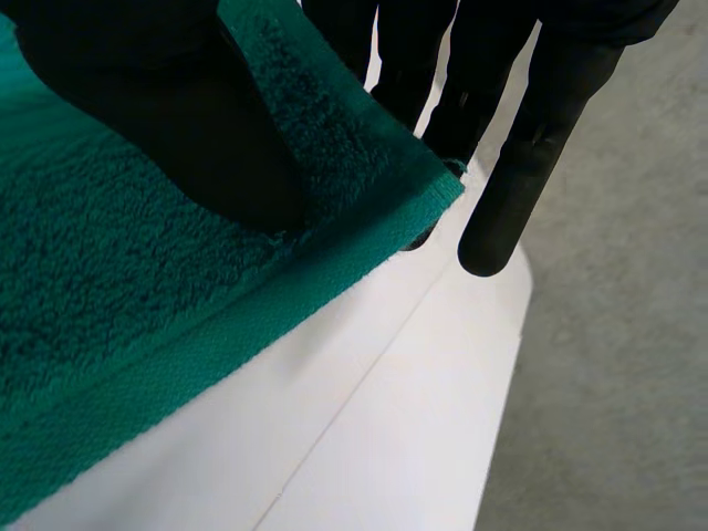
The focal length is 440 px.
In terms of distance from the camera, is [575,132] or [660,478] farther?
[660,478]

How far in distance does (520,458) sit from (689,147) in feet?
1.765

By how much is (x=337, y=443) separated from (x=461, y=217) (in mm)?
299

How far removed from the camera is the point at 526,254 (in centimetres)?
60.0

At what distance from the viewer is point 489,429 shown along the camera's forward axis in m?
0.329

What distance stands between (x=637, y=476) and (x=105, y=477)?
2.528ft

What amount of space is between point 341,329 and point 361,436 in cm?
5.6

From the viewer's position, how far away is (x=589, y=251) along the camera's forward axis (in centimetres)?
56.1

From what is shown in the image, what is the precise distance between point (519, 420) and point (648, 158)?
1.446 ft

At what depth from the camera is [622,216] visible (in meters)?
0.529

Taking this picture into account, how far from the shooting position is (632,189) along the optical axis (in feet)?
1.684

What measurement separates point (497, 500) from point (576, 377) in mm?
324

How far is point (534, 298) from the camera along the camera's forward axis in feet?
2.029

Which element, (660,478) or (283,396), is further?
(660,478)

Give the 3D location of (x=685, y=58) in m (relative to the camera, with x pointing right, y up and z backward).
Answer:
(0.347, 0.211, -0.447)

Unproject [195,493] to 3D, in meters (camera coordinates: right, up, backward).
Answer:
(-0.054, -0.081, -0.150)

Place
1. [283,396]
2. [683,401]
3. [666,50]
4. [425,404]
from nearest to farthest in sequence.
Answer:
[283,396] < [425,404] < [666,50] < [683,401]

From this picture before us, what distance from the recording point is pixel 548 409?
0.677 m

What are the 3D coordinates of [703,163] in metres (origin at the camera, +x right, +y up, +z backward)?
(0.387, 0.108, -0.473)

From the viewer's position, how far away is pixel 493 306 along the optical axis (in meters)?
0.429

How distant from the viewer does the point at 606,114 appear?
1.628 feet

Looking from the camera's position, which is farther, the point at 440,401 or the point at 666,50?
the point at 666,50

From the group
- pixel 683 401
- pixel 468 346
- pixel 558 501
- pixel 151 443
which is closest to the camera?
pixel 151 443
